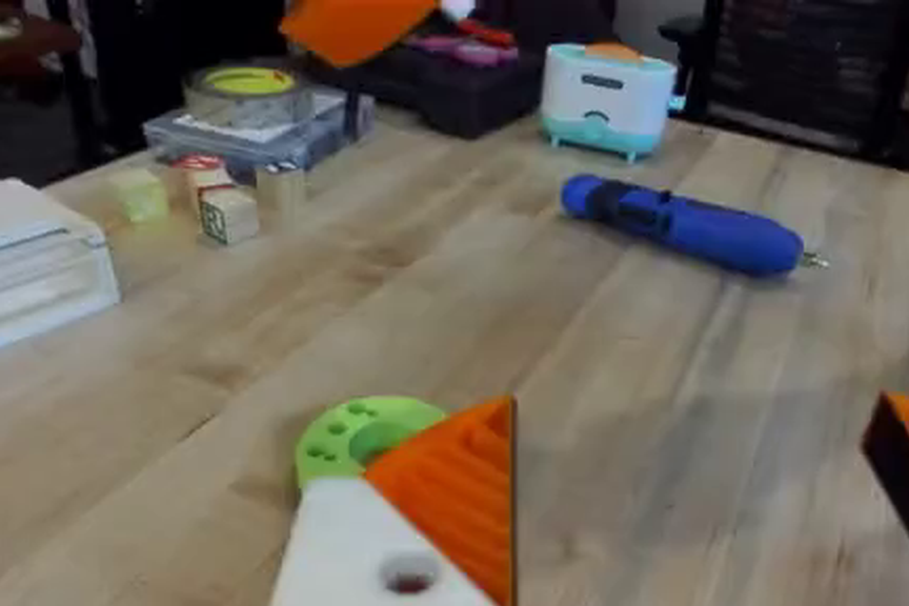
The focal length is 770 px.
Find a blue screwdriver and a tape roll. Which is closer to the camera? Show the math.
Blue screwdriver: at (720, 234), depth ≈ 60.9 cm
Tape roll: at (238, 95), depth ≈ 67.6 cm
Compare the depths: 60.9 < 67.6
Closer: blue screwdriver
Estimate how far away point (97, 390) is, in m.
0.434
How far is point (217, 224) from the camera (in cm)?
57.6
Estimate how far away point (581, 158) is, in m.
0.802
